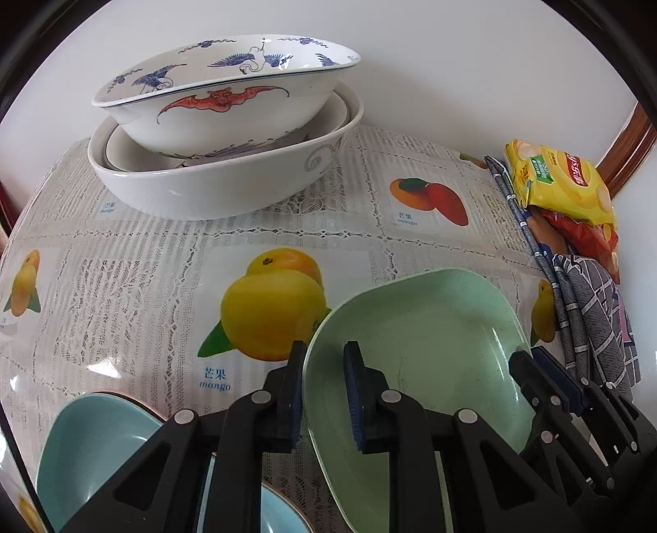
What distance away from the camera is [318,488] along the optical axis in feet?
0.323

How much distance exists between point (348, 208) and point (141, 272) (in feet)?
0.495

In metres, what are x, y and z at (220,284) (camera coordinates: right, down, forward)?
(-0.059, -0.001, 0.134)

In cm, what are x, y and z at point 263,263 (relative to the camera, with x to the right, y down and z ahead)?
(-3.5, -1.3, 13.9)

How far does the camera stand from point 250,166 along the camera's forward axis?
9.7cm

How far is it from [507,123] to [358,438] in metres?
0.416

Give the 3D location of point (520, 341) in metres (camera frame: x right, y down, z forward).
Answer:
(0.131, 0.038, 0.129)

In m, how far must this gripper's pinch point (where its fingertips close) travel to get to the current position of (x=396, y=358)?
0.044

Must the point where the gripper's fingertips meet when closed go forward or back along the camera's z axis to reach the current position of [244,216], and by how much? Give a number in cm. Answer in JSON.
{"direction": "forward", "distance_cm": 3.0}

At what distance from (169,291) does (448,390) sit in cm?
18.2

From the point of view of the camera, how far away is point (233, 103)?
8.3 centimetres

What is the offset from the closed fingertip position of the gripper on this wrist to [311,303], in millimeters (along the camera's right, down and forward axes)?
(-7, -25, 5)

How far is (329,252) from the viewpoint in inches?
6.11

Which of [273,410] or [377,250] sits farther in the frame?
[377,250]

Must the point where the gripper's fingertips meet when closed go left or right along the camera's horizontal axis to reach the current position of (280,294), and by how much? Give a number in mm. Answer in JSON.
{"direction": "left", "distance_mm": 23}

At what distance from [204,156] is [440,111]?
0.955ft

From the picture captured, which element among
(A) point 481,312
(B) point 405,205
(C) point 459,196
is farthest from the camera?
(C) point 459,196

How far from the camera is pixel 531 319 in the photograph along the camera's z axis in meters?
0.170

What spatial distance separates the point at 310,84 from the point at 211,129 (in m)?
0.052

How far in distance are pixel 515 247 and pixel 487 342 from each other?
0.436 feet

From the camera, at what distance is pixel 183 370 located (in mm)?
112

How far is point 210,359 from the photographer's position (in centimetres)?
11.8

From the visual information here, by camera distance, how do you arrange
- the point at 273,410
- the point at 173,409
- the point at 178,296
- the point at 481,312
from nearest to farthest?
the point at 273,410 → the point at 173,409 → the point at 178,296 → the point at 481,312

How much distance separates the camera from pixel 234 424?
2.53 inches

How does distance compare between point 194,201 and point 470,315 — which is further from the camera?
point 470,315

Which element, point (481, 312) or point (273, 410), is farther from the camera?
point (481, 312)

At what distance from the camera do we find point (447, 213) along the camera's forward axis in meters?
0.202
